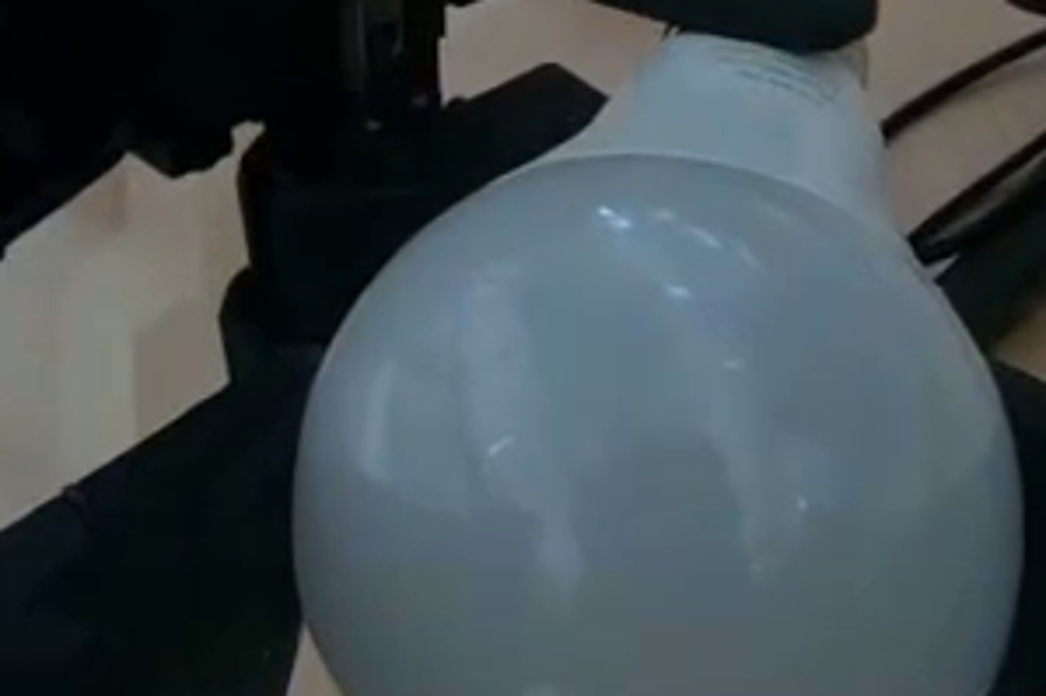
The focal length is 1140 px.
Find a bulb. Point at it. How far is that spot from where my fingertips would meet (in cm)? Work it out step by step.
Where the fingertips would meet: at (635, 388), depth ~ 10.9 cm
Bulb: at (655, 473), depth ~ 7.3 cm
Ahead = object depth - fingertip depth = 7.3 - 10.9 = -3.6 cm
Right of the fingertips ~ -0.2 cm
Down from the fingertips ~ -0.1 cm
Straight-line distance = sqrt(ahead**2 + right**2 + down**2) = sqrt((-3.6)**2 + (-0.2)**2 + (-0.1)**2) = 3.6 cm
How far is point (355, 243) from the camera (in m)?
0.173
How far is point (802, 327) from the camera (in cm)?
7.7
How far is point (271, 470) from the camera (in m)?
0.084
